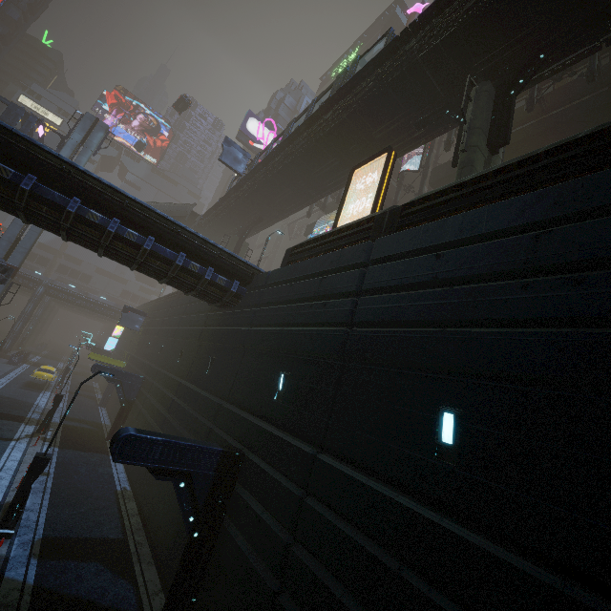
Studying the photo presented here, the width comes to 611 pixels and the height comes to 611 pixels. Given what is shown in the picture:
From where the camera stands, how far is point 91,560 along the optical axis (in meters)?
10.2

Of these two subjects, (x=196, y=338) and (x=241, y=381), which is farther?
(x=196, y=338)

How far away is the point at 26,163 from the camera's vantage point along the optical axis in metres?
10.3

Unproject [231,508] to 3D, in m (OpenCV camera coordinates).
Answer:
(-2.14, 5.86, 8.83)

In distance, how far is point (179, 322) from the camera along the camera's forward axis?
22.9m

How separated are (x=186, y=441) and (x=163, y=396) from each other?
439 inches

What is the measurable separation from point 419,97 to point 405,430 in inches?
674

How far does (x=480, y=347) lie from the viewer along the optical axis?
535 centimetres

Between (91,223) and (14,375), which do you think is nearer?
(91,223)

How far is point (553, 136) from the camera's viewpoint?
1869 centimetres

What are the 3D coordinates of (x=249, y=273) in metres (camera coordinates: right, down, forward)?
(-2.89, -1.66, 15.82)

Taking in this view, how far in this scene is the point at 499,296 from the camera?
5.46m

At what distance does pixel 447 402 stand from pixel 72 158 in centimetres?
3893

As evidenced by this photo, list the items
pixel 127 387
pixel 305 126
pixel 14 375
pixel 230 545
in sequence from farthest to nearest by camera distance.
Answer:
pixel 14 375
pixel 127 387
pixel 305 126
pixel 230 545

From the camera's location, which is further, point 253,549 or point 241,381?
point 241,381

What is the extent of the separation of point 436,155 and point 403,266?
3127 centimetres

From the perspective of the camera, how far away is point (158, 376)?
21.0 metres

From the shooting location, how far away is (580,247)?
480 cm

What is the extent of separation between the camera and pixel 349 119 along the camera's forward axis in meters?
18.4

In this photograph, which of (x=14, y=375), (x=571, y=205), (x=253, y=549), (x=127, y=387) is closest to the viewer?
(x=571, y=205)

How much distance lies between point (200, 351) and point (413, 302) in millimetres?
13599

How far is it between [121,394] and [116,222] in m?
16.3

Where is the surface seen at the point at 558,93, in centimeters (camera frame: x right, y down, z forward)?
(1647, -1385, 1992)
